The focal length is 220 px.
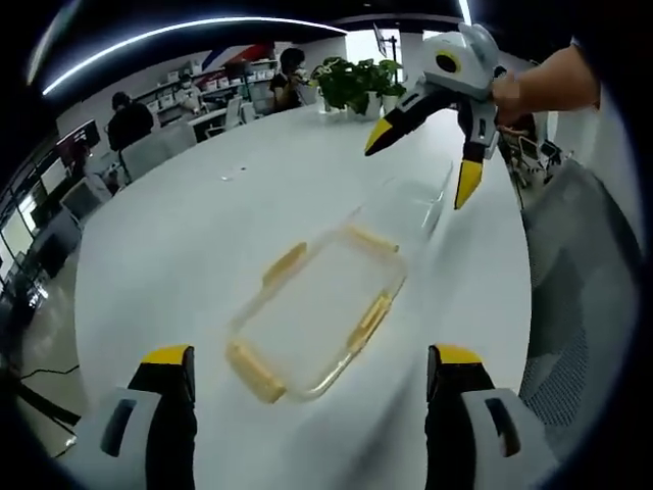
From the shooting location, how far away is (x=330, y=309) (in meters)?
0.20

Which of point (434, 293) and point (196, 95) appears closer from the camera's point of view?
point (434, 293)

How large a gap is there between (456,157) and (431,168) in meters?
0.14

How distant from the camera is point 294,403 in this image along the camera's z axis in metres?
0.14

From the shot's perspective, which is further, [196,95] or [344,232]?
[196,95]

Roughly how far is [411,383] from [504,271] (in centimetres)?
18.5

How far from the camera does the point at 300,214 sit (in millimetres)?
307

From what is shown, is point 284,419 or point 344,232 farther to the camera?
point 344,232

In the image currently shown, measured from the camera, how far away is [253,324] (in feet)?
0.63

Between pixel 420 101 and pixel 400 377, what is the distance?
0.923 feet

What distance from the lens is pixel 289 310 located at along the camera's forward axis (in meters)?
0.20

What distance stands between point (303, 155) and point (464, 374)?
511 millimetres

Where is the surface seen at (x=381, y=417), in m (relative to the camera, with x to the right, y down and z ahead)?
(0.045, 0.129, 0.123)

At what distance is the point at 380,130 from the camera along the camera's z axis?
0.712ft

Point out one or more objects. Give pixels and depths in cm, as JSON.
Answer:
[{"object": "white table", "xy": [184, 245], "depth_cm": 28.9}, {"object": "potted plant", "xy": [357, 84], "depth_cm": 59.3}]

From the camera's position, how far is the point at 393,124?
0.21m

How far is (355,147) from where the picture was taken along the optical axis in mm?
495

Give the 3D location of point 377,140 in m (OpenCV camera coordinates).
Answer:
(0.063, -0.123, 0.221)
